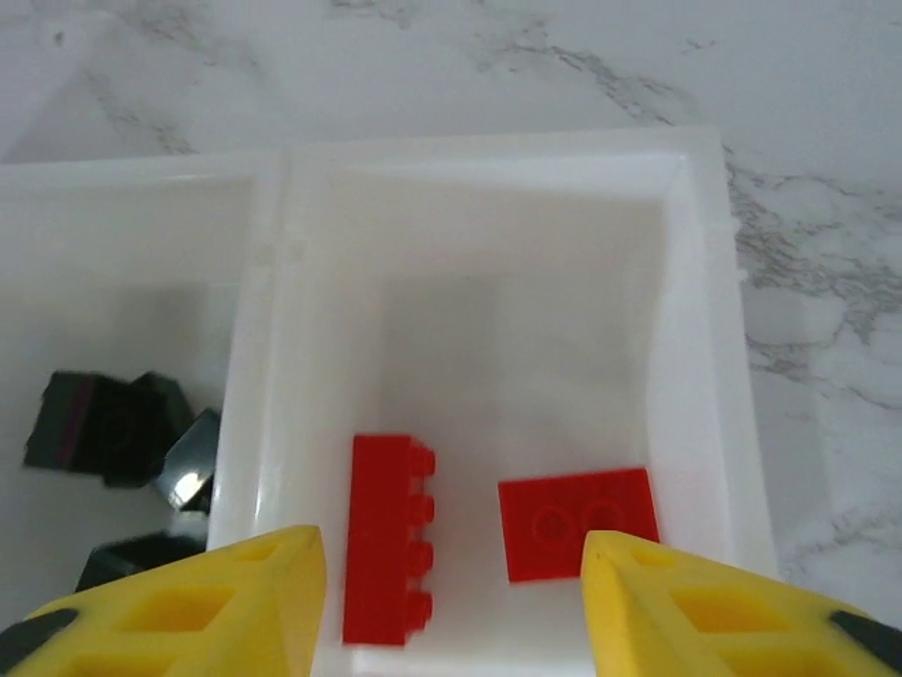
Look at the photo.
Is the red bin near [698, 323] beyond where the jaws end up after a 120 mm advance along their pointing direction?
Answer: No.
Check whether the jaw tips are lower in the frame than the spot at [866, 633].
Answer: No.
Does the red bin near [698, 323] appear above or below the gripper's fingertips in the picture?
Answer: Above.
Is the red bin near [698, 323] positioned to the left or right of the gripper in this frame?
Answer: right
